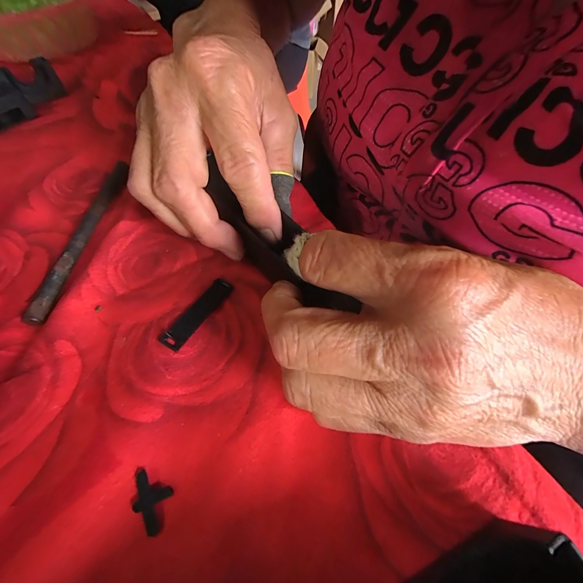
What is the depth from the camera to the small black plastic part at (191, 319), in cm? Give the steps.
Edges: (228, 282), (166, 346)
Real span across the line of sight ≈ 4.7 cm
Span in the image = √((228 - 166)² + (346 - 282)²) = 89 px
Focal length ≈ 280 px
Depth = focal length × real span / span in the image = 280 × 4.7 / 89 = 14.8 cm
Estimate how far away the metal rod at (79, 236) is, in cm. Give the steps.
Edges: (127, 164), (30, 323)
Real span across the line of sight ≈ 12.3 cm
Span in the image = √((127 - 30)² + (323 - 164)²) = 186 px
Depth = focal length × real span / span in the image = 280 × 12.3 / 186 = 18.5 cm
